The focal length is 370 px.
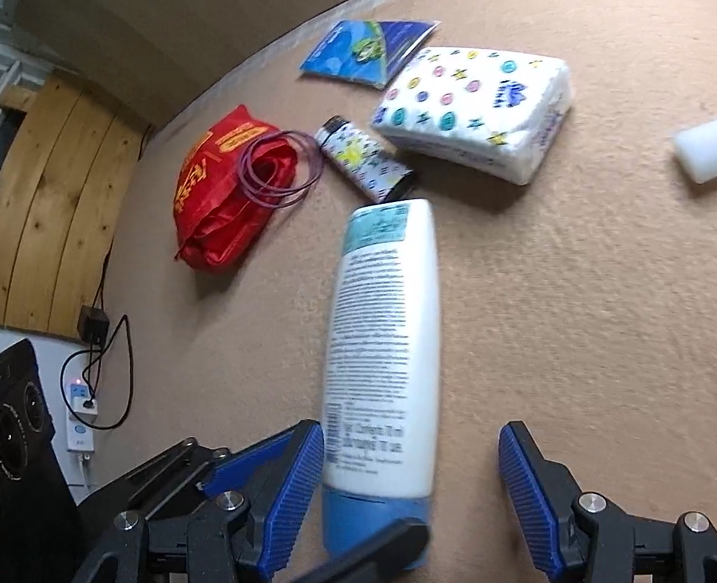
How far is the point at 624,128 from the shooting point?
0.11m

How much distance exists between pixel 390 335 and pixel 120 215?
0.63m

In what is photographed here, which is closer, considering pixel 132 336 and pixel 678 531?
pixel 678 531

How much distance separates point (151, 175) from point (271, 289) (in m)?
0.41

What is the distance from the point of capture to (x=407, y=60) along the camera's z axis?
0.19m

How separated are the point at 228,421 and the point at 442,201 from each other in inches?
7.01

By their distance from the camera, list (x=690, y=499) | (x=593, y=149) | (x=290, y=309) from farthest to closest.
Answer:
(x=290, y=309), (x=593, y=149), (x=690, y=499)

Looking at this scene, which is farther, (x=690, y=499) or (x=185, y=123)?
(x=185, y=123)

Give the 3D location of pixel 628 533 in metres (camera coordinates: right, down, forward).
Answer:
(0.054, 0.049, 0.049)

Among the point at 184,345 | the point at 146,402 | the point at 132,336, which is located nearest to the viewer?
the point at 184,345

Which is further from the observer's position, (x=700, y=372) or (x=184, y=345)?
(x=184, y=345)

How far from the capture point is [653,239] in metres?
0.10

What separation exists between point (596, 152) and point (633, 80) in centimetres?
4.7

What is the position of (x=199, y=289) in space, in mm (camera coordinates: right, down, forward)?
(-124, -4, 273)

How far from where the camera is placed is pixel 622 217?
107 millimetres

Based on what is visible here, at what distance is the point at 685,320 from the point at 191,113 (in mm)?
554

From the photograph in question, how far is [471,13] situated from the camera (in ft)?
0.58

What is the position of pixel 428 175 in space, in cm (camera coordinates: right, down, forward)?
(3.1, -5.4, 16.4)

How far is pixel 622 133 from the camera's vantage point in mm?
111

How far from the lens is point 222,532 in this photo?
0.206 ft

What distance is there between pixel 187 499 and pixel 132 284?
1.189 feet

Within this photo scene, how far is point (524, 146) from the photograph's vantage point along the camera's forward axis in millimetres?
114

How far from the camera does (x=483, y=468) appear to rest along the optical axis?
0.385 ft
